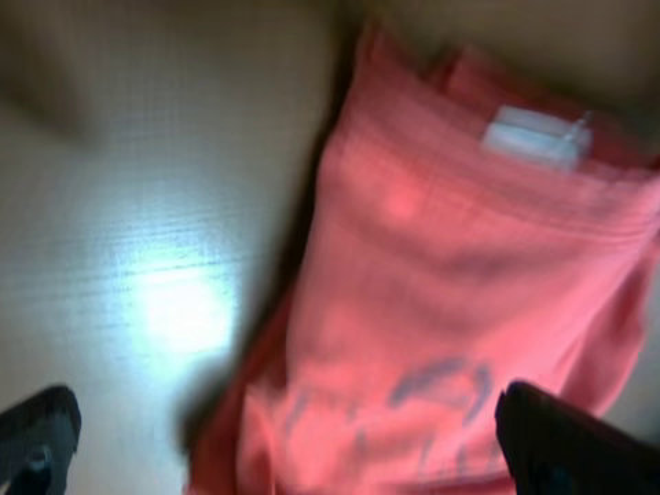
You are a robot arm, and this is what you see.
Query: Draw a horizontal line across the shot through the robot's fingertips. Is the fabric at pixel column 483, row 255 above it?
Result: Yes.
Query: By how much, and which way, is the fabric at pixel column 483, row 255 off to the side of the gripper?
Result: Around 8.3 centimetres right.
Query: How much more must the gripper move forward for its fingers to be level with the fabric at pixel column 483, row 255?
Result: 9.9 centimetres.
